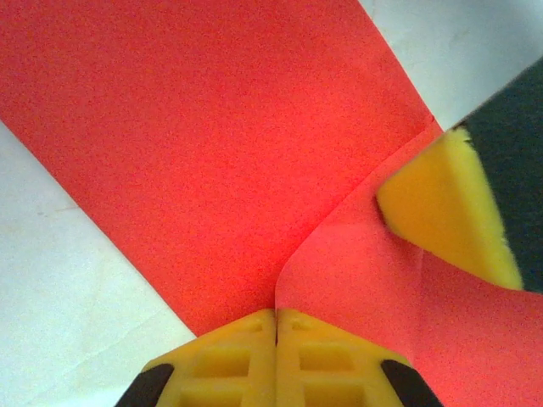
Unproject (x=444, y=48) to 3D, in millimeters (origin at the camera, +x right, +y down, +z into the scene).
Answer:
(57, -51, 109)

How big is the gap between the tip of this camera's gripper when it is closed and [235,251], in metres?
0.024

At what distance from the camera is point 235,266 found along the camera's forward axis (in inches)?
3.68

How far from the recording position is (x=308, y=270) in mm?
96

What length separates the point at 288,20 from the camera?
0.317 feet

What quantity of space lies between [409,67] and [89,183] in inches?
3.96

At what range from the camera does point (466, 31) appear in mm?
111

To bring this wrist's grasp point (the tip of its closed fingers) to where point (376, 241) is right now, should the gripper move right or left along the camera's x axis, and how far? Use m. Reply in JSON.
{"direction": "right", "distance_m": 0.030}

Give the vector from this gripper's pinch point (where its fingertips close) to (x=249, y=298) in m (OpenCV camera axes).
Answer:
(-0.008, -0.008, 0.001)

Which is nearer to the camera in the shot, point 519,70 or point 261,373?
point 261,373

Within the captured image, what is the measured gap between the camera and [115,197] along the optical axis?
0.283 feet

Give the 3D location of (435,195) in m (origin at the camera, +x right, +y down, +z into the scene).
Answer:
(0.037, -0.002, 0.075)

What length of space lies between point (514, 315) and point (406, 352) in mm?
44

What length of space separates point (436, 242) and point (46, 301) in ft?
0.321

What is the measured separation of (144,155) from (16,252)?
0.127 feet

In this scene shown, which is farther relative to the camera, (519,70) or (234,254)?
(519,70)

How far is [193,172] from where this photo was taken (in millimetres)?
91

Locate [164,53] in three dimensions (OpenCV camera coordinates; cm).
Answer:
(-2.9, -4.0, 8.9)

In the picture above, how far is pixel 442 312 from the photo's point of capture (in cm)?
10.6

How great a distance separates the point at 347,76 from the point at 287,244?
0.177ft

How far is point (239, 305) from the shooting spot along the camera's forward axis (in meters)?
0.094

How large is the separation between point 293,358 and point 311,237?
0.039 m

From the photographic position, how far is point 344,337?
74 mm

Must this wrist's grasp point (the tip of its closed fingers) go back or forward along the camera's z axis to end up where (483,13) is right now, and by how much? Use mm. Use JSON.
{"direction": "forward", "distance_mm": 19}

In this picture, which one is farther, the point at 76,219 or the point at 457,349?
the point at 457,349

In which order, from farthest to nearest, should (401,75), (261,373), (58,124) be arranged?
(401,75) > (58,124) > (261,373)

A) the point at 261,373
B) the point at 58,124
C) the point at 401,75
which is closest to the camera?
the point at 261,373
